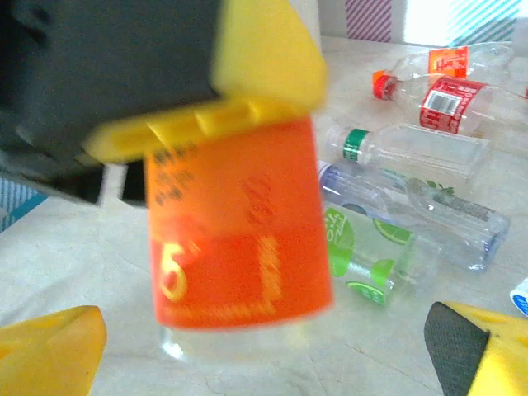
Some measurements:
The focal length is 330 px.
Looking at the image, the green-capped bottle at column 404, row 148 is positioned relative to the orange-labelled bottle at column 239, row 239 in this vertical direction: up.
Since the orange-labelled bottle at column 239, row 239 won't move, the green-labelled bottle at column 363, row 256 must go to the left in the image to meet it.
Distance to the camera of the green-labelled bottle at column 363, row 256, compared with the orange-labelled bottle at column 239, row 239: farther.
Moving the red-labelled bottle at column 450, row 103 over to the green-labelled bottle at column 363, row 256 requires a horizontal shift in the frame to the left.
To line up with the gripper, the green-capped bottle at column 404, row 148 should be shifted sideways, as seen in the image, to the left.
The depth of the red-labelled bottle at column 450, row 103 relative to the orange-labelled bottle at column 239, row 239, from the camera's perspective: farther.
